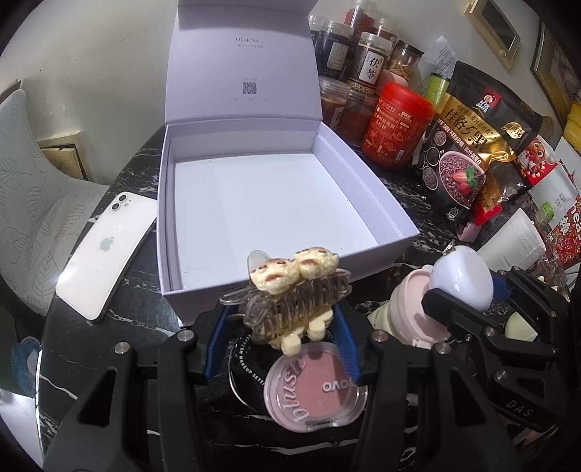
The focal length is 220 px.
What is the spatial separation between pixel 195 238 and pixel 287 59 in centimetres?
28.6

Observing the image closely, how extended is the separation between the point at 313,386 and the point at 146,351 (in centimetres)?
7.9

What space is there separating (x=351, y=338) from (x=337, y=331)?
17mm

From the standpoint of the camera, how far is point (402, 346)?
66 mm

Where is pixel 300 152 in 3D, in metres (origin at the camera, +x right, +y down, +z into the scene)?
(0.026, -0.125, 0.332)

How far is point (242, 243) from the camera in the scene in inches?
8.23

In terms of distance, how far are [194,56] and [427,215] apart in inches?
16.92

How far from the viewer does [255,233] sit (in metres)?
0.220

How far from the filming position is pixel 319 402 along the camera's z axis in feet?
0.283

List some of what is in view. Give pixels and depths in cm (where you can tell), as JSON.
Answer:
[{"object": "open lilac box", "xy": [269, 210], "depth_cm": 24.2}, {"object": "white phone", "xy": [105, 247], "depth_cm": 16.6}, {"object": "red canister", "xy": [398, 127], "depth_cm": 30.7}, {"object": "black round compact", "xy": [243, 366], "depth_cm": 9.9}, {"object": "black snack bag", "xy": [468, 152]}, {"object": "pink blush compact", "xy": [316, 388], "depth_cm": 9.1}]

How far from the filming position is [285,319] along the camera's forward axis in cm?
8.5

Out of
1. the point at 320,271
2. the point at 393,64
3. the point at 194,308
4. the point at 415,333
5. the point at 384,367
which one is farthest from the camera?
the point at 393,64

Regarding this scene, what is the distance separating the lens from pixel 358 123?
0.357 metres

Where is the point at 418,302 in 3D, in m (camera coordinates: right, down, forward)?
(0.087, 0.045, 0.120)

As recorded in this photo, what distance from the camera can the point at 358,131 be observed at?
0.369m

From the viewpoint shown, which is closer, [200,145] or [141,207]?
[141,207]

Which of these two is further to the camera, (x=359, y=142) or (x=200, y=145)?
(x=359, y=142)

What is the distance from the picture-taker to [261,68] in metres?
0.251
